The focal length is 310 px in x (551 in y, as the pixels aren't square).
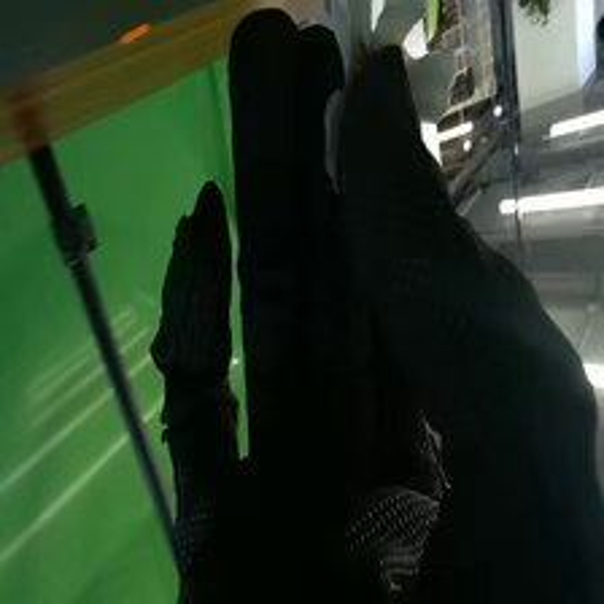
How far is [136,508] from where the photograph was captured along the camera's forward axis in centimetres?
124.1

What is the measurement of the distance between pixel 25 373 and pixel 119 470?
0.366 m

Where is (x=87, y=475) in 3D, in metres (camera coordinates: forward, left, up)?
(1.131, 0.813, -0.371)

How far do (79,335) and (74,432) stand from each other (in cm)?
20.0

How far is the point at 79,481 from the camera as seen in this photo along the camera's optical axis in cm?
111.4

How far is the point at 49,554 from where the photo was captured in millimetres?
1062

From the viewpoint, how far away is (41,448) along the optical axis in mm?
1044

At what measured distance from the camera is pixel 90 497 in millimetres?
1137

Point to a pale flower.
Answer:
[395, 25]

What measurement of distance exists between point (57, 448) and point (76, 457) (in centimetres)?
6.0

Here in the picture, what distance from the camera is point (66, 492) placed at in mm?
1090

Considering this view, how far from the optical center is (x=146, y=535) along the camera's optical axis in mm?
1273

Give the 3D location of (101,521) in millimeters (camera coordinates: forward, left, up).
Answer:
(1161, 783, -480)

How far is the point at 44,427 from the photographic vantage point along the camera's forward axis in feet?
3.444
